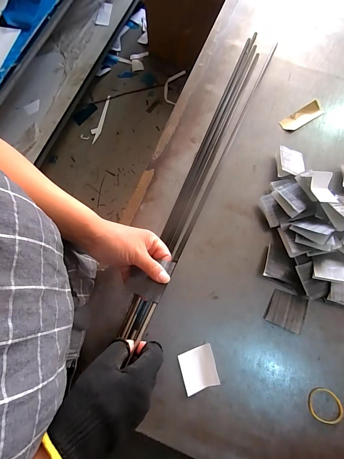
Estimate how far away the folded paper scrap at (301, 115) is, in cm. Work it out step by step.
Endpoints: (282, 129), (319, 105)
True size ≈ 8.6 cm
Size in the image = sqrt((319 - 282)^2 + (129 - 105)^2) = 44 px
Focal length ≈ 260 px
Depth = focal length * true size / size in the image = 260 * 8.6 / 44 = 50.8 cm
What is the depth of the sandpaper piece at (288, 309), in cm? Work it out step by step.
Endpoints: (267, 306), (304, 318)
True size ≈ 6.3 cm
Size in the image = sqrt((304 - 267)^2 + (318 - 306)^2) = 39 px
Depth = focal length * true size / size in the image = 260 * 6.3 / 39 = 42.0 cm
